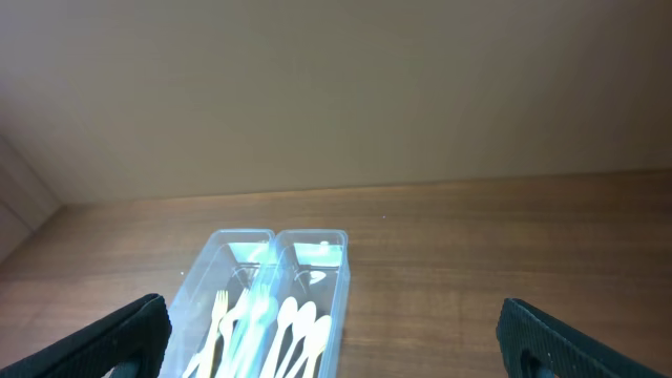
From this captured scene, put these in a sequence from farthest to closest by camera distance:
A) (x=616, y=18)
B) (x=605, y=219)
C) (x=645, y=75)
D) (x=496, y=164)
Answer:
(x=496, y=164) > (x=605, y=219) > (x=645, y=75) > (x=616, y=18)

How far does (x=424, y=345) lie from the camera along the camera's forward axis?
50.9 centimetres

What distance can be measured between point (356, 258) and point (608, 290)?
1.330 feet

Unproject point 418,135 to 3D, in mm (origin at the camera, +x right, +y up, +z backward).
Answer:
(177, 108, -707)

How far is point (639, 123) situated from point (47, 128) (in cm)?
128.6

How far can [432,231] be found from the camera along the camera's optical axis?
677 millimetres

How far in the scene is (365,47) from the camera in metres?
0.601

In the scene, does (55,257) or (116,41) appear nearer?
(116,41)

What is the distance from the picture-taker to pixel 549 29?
545 mm

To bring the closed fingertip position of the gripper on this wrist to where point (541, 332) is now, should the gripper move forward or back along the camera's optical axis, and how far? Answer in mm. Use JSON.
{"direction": "back", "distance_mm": 19}

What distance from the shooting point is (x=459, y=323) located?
20.64 inches

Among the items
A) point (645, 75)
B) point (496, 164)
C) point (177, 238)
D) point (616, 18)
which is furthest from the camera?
point (177, 238)

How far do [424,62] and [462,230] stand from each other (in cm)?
32.4

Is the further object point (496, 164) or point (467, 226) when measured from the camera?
point (496, 164)

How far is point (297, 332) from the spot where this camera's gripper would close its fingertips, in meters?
0.509

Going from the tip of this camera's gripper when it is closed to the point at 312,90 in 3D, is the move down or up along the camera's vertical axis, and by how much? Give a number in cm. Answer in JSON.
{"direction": "up", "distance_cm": 22.6}

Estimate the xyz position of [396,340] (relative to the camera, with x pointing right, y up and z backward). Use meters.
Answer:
(0.098, -0.236, -0.523)

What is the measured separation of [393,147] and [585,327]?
446mm

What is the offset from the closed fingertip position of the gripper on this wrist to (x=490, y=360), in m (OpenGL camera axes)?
(0.223, -0.209, -0.381)

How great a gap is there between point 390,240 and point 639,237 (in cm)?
42.6

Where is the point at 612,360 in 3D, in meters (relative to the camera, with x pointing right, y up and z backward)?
(0.050, -0.031, -0.061)

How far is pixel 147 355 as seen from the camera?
85 millimetres

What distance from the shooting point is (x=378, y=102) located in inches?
26.30

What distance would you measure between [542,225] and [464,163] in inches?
7.57

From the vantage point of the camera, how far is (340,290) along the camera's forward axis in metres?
0.532

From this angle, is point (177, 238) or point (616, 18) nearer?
point (616, 18)

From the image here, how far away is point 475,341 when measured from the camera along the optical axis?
0.499m
